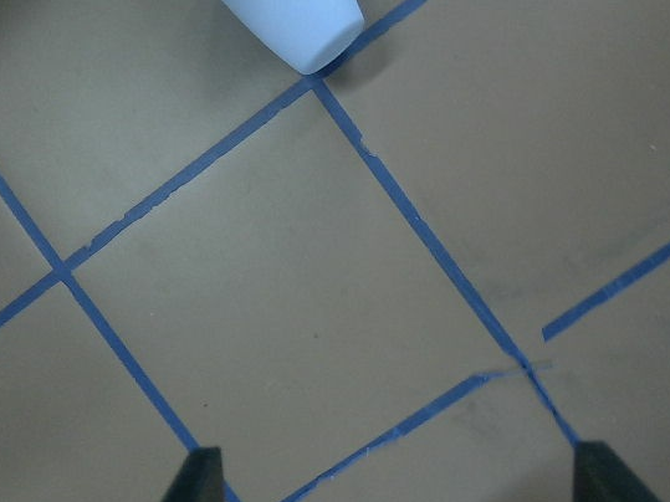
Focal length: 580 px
Prompt: Find the depth of the spot at (x=178, y=117). Report lengths in mm. No need to be exact. Reply in plain English.
Response: It's 432 mm away.

Prompt: Say whether the spot at (x=390, y=170) is located less than 240 mm from the camera that shot this. (Y/N)
Response: N

Prompt: What's the depth to the spot at (x=599, y=404)? Report lengths in mm. No need to be exact. Reply in plain English.
Response: Close to 409 mm.

Prompt: What's the camera's distance to the spot at (x=90, y=82)? Report lengths in mm. No need to be exact. Reply in plain English.
Response: Looks like 439 mm.

Prompt: Find the depth of the spot at (x=669, y=354). Report lengths in mm. No need to be exact. Reply in plain English.
Response: Its depth is about 400 mm.

Prompt: What distance separates the spot at (x=168, y=476) from the camera? Report lengths in mm. No need to be exact. Reply in plain English.
Response: It's about 458 mm away.

Prompt: Depth of the spot at (x=80, y=91) from the viewer? Report lengths in mm. No need to be exact. Reply in plain English.
Response: Somewhere near 441 mm.

